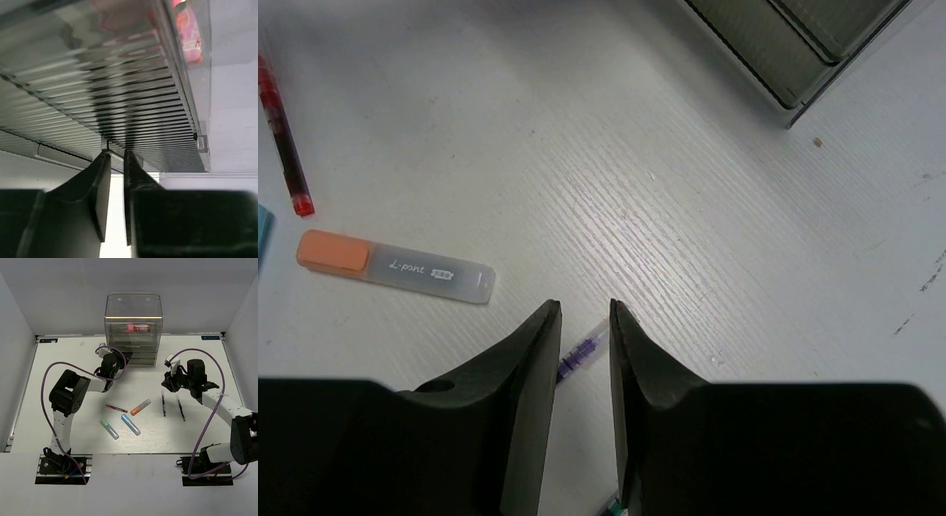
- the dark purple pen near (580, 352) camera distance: 9.8 inches.
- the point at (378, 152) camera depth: 10.7 inches.
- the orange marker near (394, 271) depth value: 9.7 inches.
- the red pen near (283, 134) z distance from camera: 10.5 inches.
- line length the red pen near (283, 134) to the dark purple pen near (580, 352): 9.3 inches.
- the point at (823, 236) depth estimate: 10.4 inches.
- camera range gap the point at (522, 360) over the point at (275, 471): 2.4 inches.
